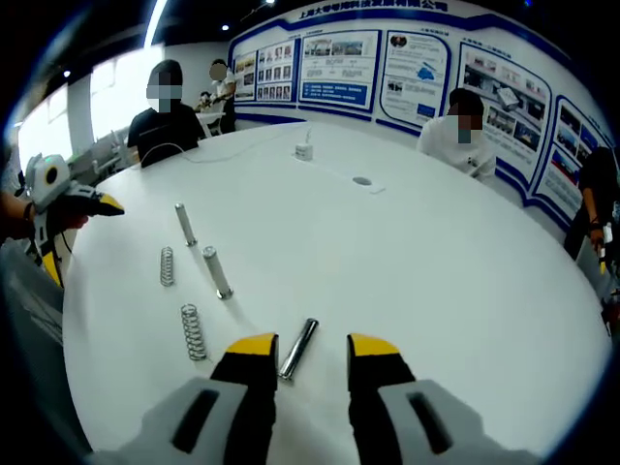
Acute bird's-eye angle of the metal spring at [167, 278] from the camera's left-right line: 64°
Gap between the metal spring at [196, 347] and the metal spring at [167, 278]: 3.8 cm
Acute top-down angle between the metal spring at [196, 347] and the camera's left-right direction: 62°
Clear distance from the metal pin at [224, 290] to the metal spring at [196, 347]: 2.6 cm
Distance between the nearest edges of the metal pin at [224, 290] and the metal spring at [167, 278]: 6.3 cm
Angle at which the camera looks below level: 39°
